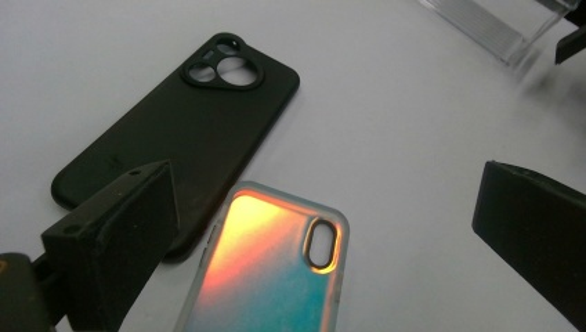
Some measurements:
Q1. From where this photo was taken, how far away is the iridescent phone case at x=267, y=275 (cm)? Format: JSON
A1. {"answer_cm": 16}

Q2. Estimate how far the iridescent phone case at x=267, y=275 lies from the black phone case at x=173, y=136 in the physical scene. Use cm. Format: JSON
A2. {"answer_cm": 10}

Q3. Which one's further back, the black phone case at x=173, y=136 or the surface at x=557, y=284? Format: JSON
A3. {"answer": "black phone case at x=173, y=136"}

Q4. Camera-wise, the surface at x=365, y=318 or the surface at x=137, y=71, which is closer? Format: JSON
A4. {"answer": "surface at x=365, y=318"}

Q5. How far is the surface at x=365, y=318 located from the surface at x=343, y=282 (cm)? Format: JSON
A5. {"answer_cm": 2}

